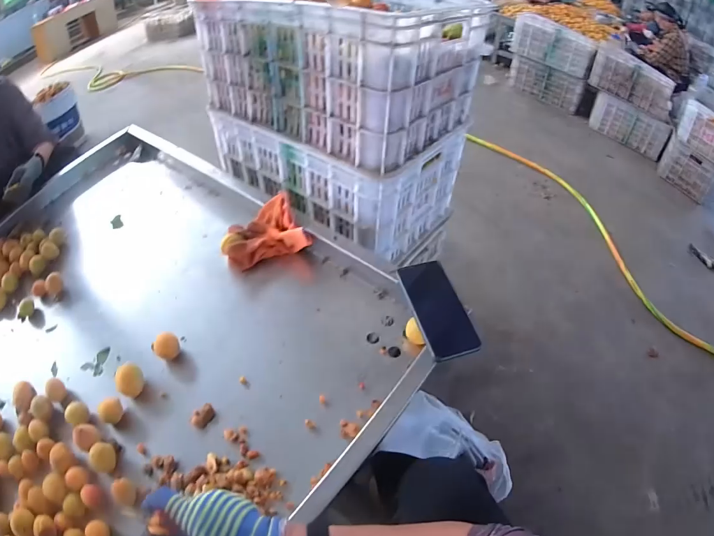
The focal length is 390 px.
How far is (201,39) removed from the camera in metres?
0.64

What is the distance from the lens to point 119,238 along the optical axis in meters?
0.69

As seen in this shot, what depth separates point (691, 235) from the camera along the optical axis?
1176 millimetres

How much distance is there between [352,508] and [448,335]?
0.45 m

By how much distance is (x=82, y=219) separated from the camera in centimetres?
72.8

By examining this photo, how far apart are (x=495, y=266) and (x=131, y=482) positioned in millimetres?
1103

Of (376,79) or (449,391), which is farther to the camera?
(449,391)

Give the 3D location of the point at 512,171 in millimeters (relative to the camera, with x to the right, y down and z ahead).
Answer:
(637, -405, 1496)

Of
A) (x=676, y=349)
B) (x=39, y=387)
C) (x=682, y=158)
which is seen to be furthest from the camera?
(x=682, y=158)

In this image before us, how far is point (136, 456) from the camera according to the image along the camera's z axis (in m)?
0.43

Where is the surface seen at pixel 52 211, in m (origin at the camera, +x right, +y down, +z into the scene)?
(-0.741, -0.149, 0.740)

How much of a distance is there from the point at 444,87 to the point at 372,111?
159 mm

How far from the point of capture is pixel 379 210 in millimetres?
662

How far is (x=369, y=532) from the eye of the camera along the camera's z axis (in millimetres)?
300

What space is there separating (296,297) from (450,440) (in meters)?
0.43

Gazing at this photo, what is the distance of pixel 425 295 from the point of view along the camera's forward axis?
556mm

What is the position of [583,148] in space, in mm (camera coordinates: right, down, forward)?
(1085, -592, 1614)

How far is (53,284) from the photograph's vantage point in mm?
595

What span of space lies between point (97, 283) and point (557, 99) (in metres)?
2.22

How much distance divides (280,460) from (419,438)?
35.5 cm

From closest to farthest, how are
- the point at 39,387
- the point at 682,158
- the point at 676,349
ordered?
1. the point at 39,387
2. the point at 676,349
3. the point at 682,158

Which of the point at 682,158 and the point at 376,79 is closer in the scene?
the point at 376,79
